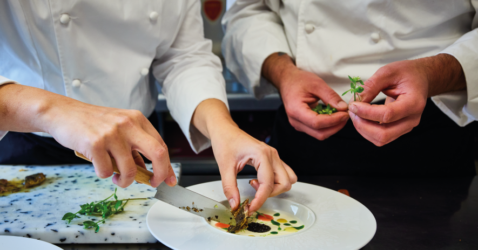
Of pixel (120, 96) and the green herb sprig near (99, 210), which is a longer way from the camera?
pixel (120, 96)
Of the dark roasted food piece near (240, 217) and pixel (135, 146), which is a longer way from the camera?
the dark roasted food piece near (240, 217)
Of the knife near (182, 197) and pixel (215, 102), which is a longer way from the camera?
pixel (215, 102)
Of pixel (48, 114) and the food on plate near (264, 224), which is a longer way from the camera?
the food on plate near (264, 224)
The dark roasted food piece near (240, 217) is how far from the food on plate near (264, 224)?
about 4 centimeters
